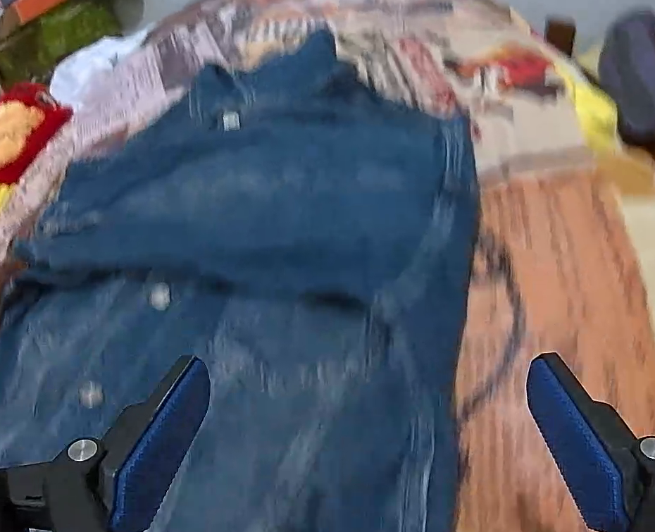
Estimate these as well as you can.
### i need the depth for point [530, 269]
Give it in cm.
30.6 centimetres.

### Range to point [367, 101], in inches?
15.5 inches.

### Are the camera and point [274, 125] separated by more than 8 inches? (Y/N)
Y.

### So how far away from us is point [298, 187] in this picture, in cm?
35.3 centimetres.

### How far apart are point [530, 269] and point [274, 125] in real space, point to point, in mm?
269 millimetres.

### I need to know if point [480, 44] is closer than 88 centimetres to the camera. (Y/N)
Y.

